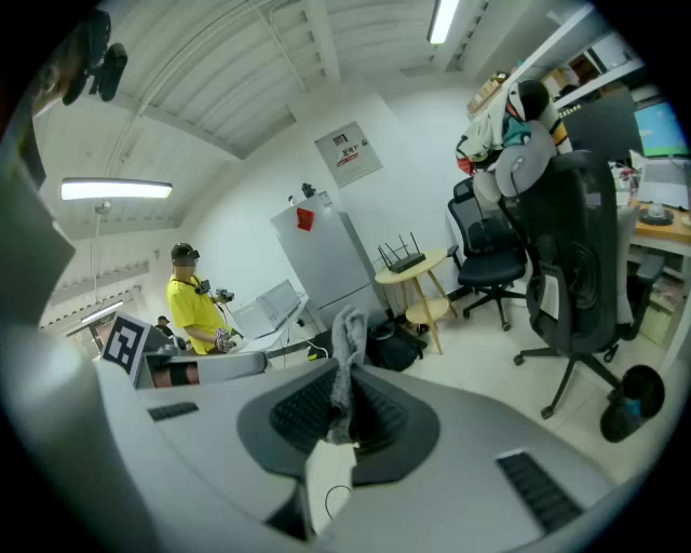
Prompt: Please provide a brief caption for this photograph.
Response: Gripper view of an office workspace

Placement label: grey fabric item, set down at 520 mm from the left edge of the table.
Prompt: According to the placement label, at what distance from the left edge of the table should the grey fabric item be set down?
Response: The label states that it should be set down at 520 mm from the left edge of the table.

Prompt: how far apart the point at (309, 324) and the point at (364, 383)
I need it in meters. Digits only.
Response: 2.15

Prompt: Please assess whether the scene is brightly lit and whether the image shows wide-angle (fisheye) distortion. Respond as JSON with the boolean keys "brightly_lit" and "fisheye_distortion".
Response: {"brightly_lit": true, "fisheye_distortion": true}

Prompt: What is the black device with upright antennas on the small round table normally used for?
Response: Providing a wireless network connection

